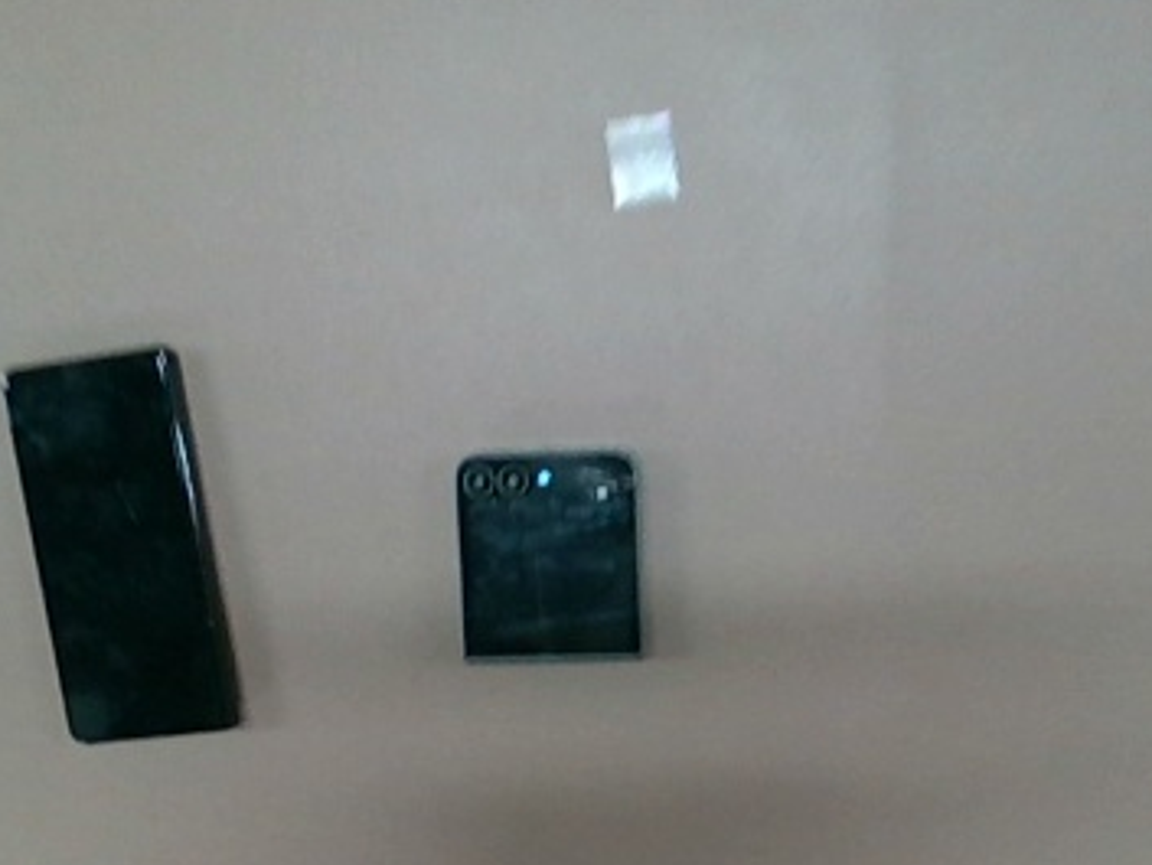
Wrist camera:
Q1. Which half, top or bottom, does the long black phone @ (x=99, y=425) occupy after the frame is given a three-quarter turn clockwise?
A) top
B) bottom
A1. B

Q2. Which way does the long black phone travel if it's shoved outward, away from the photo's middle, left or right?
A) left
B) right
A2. A

